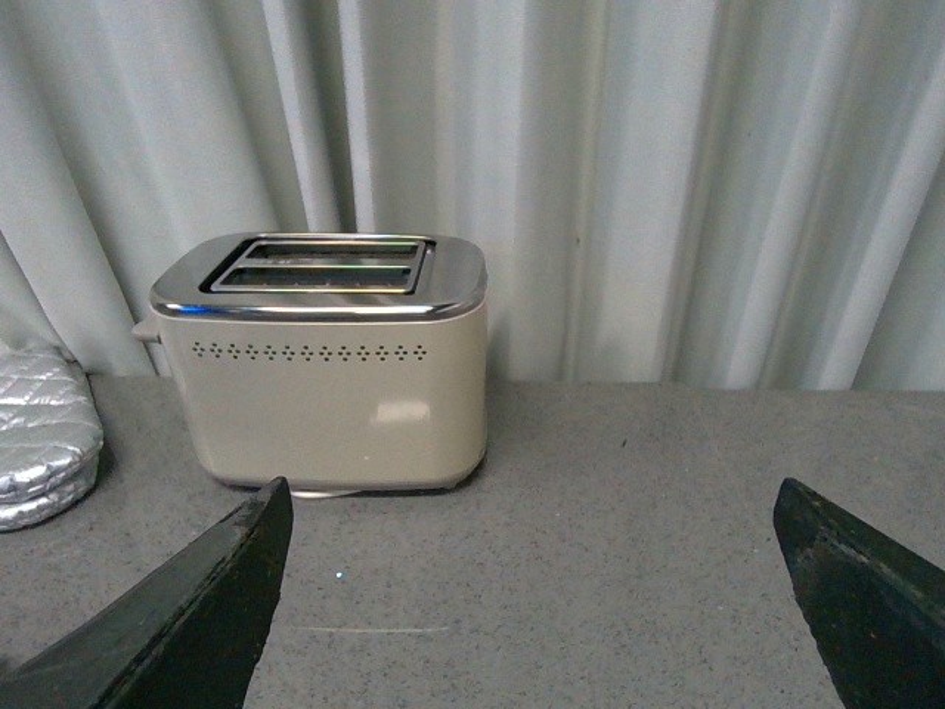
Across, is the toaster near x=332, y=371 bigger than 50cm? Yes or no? no
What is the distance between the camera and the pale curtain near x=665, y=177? about 54.8cm
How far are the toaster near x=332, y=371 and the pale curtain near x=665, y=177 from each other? about 35.5cm
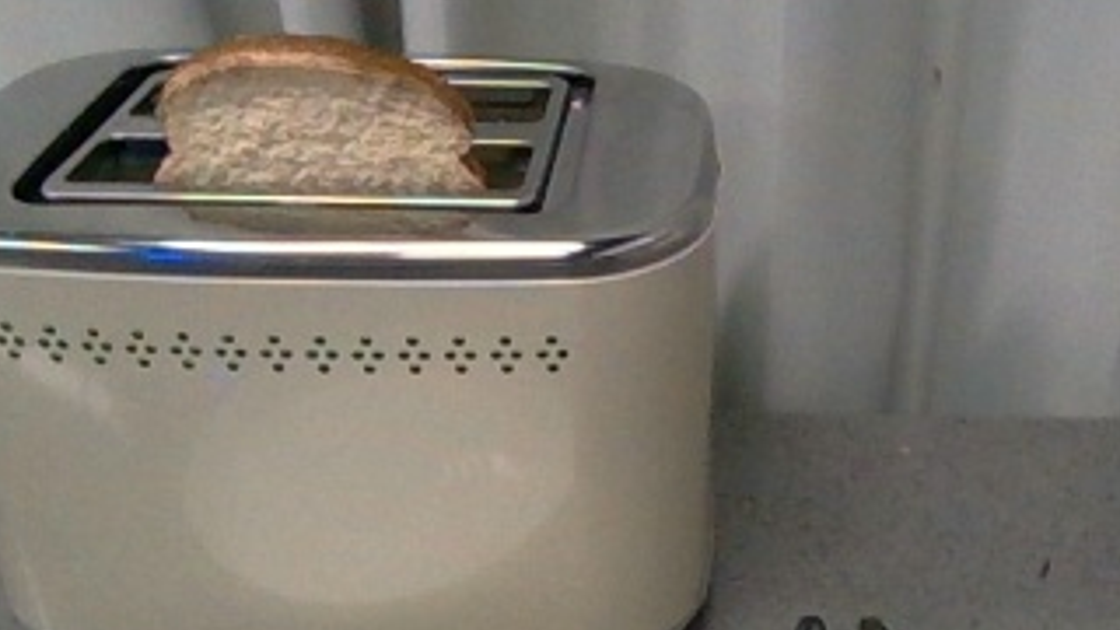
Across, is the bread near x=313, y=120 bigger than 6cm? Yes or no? no
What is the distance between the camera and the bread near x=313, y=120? about 40.8cm
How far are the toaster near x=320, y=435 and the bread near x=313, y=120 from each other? about 9.4cm
